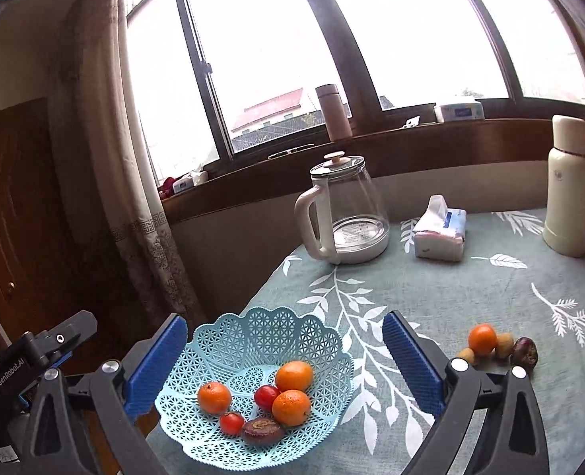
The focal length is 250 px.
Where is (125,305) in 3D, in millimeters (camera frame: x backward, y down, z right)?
(-1132, 383, -955)

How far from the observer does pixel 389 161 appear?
0.580 meters

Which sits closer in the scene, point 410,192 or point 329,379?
point 329,379

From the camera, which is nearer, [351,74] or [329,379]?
[329,379]

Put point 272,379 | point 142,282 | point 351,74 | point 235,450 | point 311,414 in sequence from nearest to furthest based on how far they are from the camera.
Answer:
point 235,450, point 311,414, point 272,379, point 351,74, point 142,282

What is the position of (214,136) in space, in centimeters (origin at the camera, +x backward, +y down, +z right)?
(-85.0, -38.9, -29.5)

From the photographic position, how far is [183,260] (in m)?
1.020

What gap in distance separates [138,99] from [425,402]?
136.3 centimetres

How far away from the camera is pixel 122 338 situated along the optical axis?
4.153 feet

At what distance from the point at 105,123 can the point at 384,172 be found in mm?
1083

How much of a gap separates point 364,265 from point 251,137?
65.8 centimetres

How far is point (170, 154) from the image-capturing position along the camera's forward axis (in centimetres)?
99.6

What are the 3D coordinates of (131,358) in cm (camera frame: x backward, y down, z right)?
(-6.9, 4.5, -6.0)

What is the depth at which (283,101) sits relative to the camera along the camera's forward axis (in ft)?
2.504

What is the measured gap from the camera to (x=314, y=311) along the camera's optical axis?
1.192 ft

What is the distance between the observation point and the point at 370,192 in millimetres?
442

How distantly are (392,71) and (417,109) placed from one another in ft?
0.481

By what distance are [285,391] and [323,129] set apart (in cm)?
73.3

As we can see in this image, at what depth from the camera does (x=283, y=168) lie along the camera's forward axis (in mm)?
691

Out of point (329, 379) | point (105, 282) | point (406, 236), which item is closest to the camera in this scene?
point (329, 379)

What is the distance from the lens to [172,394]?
211 mm

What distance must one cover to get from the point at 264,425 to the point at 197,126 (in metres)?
1.023

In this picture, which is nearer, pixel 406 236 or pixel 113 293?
pixel 406 236
